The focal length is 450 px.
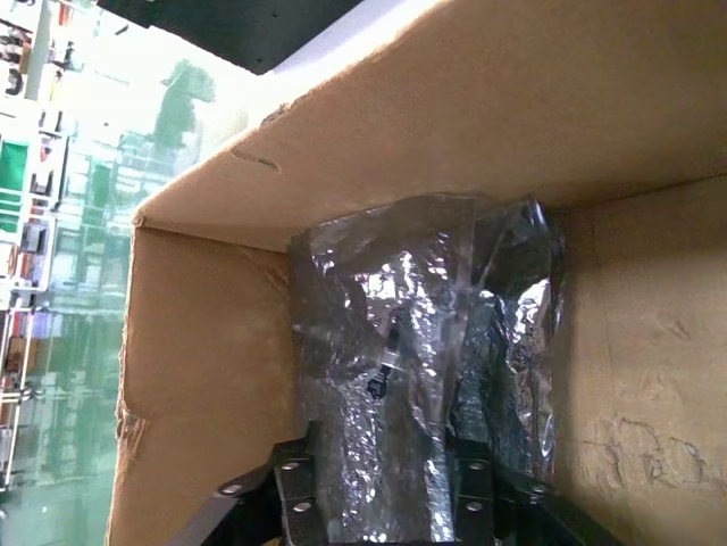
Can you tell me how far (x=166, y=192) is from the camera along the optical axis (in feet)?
0.67

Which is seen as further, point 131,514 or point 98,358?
point 98,358

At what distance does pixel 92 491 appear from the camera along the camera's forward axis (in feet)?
10.29

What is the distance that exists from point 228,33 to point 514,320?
15.24 inches

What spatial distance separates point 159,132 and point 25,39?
1511 millimetres

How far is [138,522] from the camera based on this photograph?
215mm

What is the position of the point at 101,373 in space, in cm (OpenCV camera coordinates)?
(-198.0, 78.5, 338.0)

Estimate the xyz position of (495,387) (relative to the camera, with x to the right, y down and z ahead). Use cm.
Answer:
(6.1, 5.3, 20.1)

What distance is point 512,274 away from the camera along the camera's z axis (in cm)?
20.9

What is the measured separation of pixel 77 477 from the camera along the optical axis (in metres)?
3.42

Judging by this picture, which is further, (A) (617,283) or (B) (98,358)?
(B) (98,358)

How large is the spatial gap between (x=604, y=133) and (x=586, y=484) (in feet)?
0.51

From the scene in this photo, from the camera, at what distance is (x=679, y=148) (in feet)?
0.53

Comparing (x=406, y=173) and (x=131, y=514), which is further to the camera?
(x=131, y=514)

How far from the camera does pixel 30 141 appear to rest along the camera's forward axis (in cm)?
533.2

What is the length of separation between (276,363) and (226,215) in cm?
10.5

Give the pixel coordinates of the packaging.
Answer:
[420, 377]

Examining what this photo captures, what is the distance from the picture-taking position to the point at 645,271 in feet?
0.65
